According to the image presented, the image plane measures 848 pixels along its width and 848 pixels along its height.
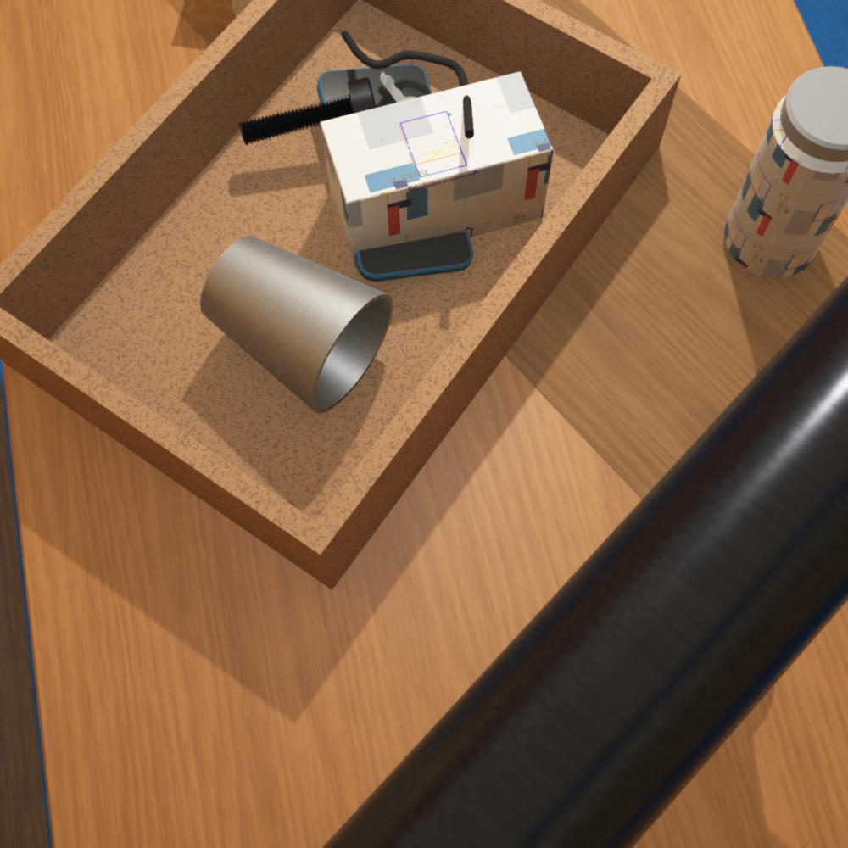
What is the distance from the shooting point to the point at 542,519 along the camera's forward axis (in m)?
0.684

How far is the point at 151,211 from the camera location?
750 mm

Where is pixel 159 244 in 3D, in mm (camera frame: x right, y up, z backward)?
(-176, 119, -755)

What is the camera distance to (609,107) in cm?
76.2

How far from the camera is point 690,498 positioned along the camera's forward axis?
0.266 metres

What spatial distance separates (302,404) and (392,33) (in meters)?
0.297

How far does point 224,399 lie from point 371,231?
0.459 ft

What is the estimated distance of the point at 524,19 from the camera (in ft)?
2.435

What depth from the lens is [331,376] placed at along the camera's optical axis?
711 millimetres

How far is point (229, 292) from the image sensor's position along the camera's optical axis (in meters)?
0.665

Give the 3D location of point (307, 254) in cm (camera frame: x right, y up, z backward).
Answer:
(-7.7, 11.2, -75.1)

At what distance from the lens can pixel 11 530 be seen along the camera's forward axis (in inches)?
51.07

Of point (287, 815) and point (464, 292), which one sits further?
point (464, 292)

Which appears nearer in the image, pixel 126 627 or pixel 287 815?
pixel 287 815

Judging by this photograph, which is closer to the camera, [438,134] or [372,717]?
[372,717]

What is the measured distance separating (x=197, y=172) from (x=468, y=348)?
256mm

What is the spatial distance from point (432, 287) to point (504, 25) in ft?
0.607
